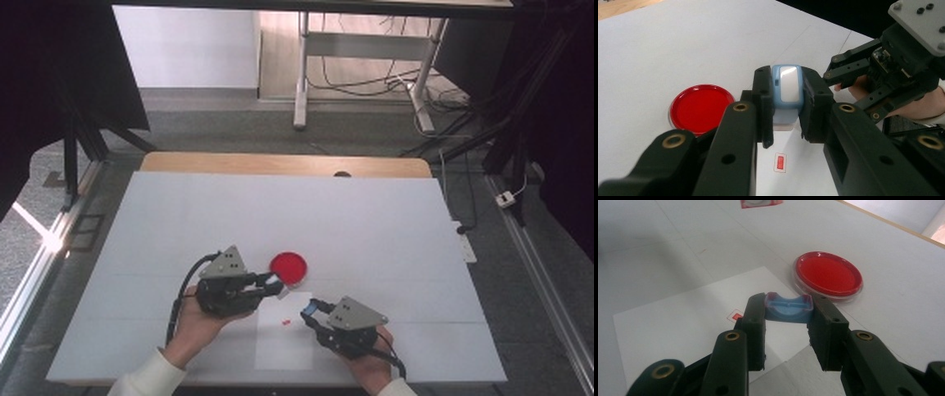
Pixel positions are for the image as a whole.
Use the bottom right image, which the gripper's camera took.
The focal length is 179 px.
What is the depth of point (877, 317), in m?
0.180
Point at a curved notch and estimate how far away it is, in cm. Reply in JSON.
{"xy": [788, 308], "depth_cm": 8.2}
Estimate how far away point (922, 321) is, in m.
0.184
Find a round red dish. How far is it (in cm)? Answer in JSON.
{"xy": [826, 275], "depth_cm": 19.6}
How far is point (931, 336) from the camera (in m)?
0.171
